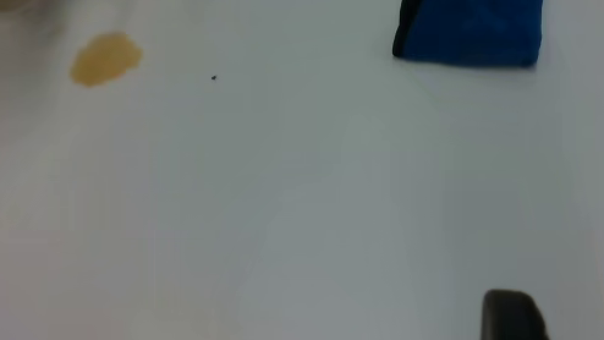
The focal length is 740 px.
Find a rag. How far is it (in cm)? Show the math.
Pixel: (476, 10)
Edge pixels: (402, 0), (541, 9)
Apparent size = sqrt((541 - 402)^2 + (9 - 0)^2) = 139 px
Real size ≈ 11.2 cm
Distance = focal length * real size / apparent size = 740 * 11.2 / 139 = 59.6 cm
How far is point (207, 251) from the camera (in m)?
0.519
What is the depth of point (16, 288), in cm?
51.4
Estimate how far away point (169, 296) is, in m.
0.503
